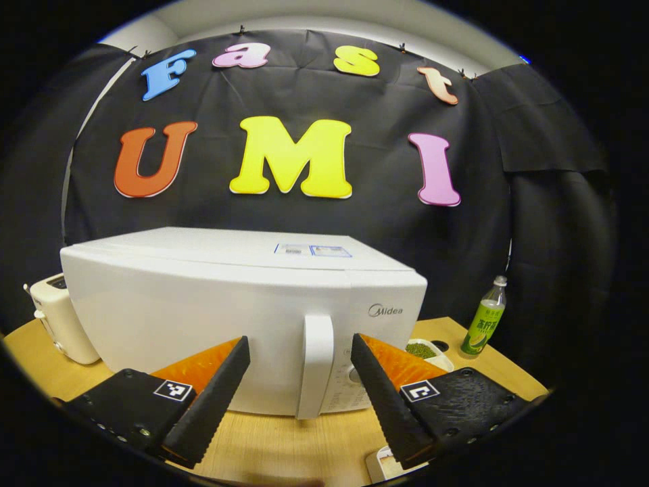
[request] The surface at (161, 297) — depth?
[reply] Roughly 5.1 inches.
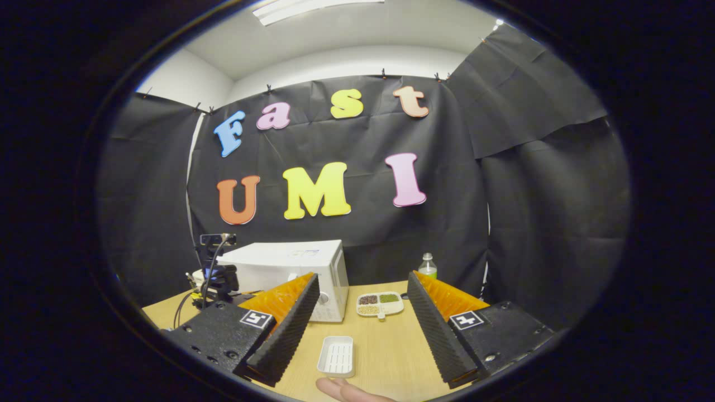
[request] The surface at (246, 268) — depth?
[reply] Roughly 16.5 inches.
